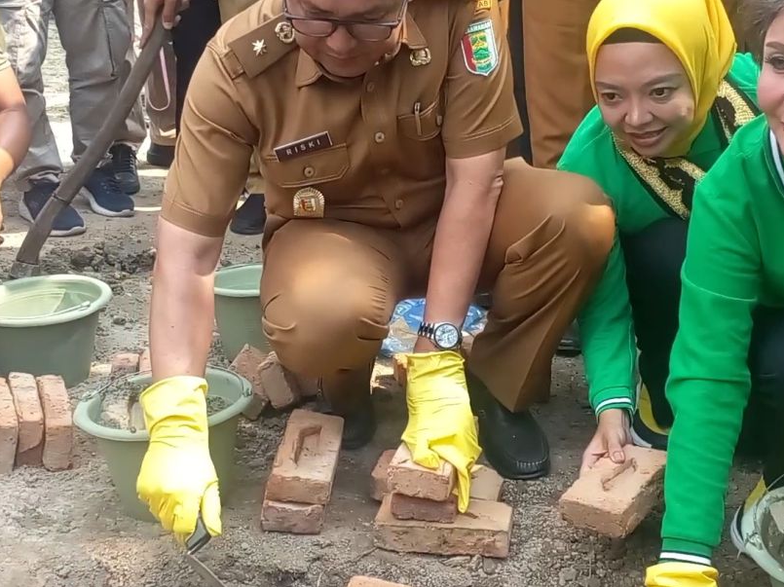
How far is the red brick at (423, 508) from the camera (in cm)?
235.0
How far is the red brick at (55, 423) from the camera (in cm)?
272.3
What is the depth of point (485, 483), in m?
2.496
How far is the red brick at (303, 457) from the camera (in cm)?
248.2
